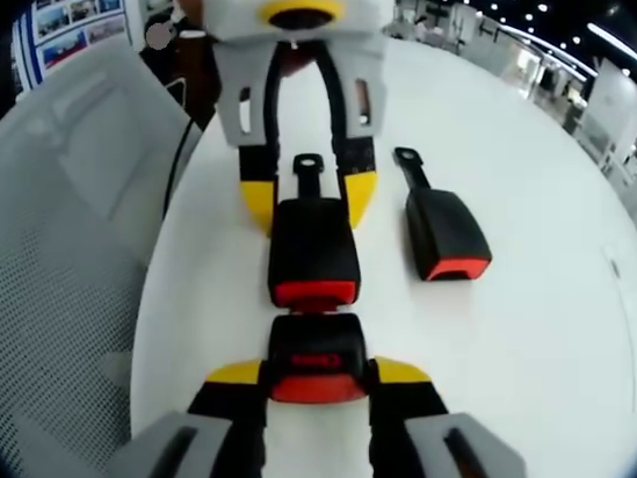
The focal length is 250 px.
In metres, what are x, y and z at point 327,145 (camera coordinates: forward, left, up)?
(0.252, -0.011, 0.101)

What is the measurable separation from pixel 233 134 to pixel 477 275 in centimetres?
18.4

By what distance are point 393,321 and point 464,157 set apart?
0.795ft

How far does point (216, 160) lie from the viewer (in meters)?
0.24

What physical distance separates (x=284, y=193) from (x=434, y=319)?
6.05 inches

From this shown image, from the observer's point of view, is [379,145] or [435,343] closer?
[435,343]

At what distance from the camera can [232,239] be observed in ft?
0.58

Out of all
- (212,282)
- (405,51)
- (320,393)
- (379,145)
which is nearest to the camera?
(320,393)

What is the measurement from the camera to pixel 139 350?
0.12m

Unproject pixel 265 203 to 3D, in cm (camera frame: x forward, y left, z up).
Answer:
(15.4, 3.4, 2.3)

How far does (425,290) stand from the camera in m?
0.16

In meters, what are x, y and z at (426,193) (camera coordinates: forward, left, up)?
(0.173, -0.083, 0.036)

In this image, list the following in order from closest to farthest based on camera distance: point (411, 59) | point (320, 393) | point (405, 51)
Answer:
point (320, 393) → point (411, 59) → point (405, 51)

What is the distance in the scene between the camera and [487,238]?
0.19 meters

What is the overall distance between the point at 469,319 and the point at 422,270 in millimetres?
52

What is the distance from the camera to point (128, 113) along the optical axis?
0.553ft

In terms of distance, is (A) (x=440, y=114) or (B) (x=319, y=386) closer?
(B) (x=319, y=386)

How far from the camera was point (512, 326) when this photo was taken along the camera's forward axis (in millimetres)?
137

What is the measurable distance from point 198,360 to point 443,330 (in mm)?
158

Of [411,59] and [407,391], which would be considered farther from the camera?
[411,59]

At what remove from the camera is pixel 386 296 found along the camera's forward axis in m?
0.15

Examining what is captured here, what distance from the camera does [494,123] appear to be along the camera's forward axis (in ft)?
1.20
